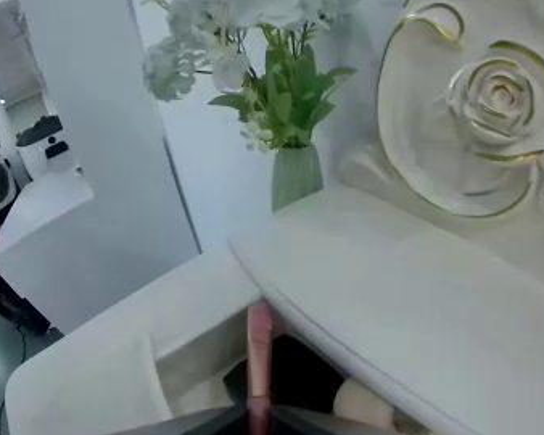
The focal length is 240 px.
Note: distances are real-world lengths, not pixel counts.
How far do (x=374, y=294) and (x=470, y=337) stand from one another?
0.182 feet

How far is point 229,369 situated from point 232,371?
1.3 centimetres

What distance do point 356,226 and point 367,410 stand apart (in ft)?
0.401

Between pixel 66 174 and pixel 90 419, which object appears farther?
pixel 66 174

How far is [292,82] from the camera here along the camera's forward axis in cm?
17.8

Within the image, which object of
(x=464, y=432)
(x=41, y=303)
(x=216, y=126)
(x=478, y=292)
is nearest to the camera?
(x=464, y=432)

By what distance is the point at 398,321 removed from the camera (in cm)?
10.6

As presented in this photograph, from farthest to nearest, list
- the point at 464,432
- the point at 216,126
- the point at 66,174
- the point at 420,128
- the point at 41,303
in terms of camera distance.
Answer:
the point at 66,174 → the point at 41,303 → the point at 216,126 → the point at 420,128 → the point at 464,432

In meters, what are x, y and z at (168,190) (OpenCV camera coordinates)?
(-0.318, -0.092, 0.734)

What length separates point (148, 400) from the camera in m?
0.147

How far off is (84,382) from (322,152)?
0.327 m

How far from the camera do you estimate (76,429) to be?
0.118 meters

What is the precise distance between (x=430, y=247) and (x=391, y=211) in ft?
0.151

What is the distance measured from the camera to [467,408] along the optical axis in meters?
0.065

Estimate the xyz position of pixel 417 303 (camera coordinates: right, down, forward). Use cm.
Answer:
(7.9, 4.2, 11.4)

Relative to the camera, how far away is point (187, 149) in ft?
1.974

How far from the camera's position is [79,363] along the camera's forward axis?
0.175 metres

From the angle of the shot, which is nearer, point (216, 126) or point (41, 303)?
point (216, 126)

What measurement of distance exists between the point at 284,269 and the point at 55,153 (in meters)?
1.922

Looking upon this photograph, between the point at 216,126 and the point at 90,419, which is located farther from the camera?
the point at 216,126

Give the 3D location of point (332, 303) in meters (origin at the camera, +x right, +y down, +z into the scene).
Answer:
(0.032, 0.043, 0.119)

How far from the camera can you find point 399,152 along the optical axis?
173mm

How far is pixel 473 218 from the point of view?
143 millimetres
